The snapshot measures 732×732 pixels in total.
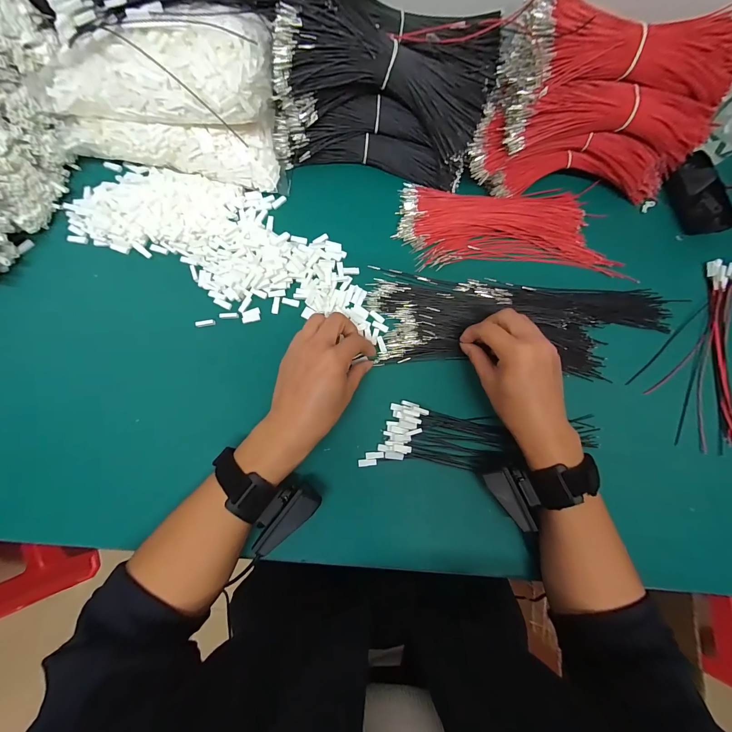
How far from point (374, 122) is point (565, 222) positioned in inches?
10.26

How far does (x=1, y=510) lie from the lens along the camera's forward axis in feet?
1.64

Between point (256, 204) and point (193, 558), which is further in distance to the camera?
point (256, 204)

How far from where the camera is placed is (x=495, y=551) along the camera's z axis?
349 mm

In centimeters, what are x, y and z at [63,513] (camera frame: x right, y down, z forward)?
(-55.1, 26.9, 58.5)

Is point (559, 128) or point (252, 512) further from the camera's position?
point (559, 128)

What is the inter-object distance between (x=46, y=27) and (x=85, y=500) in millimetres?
701

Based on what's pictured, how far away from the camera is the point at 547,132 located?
353 mm

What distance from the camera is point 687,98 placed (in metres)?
0.35

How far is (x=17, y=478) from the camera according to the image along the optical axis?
52.2 cm

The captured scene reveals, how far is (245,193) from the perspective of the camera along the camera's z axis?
39.1cm

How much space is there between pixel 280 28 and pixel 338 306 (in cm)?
27.0

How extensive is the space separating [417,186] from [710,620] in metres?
1.54

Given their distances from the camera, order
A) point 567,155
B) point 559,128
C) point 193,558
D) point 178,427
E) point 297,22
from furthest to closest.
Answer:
point 178,427, point 567,155, point 559,128, point 297,22, point 193,558

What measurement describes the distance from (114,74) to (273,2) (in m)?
0.17

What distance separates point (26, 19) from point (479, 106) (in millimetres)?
460

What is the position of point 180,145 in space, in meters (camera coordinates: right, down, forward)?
(-0.204, -0.243, 0.354)

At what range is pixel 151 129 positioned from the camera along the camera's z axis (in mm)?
344

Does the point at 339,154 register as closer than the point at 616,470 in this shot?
Yes

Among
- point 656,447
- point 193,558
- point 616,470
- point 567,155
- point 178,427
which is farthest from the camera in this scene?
point 178,427

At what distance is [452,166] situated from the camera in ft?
1.25

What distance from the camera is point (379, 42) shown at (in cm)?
32.6

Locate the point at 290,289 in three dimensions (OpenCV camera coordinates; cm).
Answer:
(-8.8, -8.9, 37.5)
